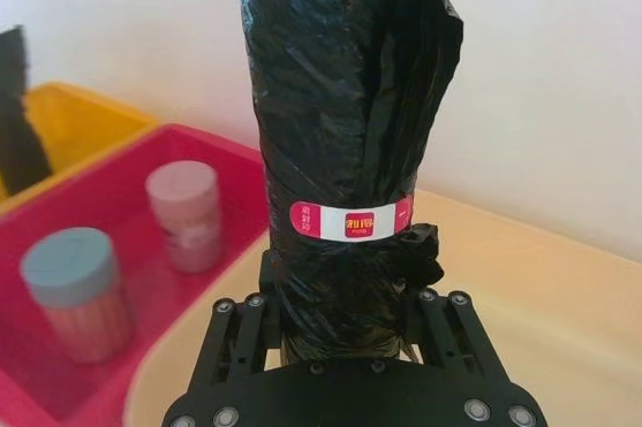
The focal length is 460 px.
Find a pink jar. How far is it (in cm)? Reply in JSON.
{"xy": [69, 272], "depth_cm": 26.6}
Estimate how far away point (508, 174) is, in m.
0.341
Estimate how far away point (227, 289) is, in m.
0.277
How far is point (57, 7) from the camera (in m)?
0.524
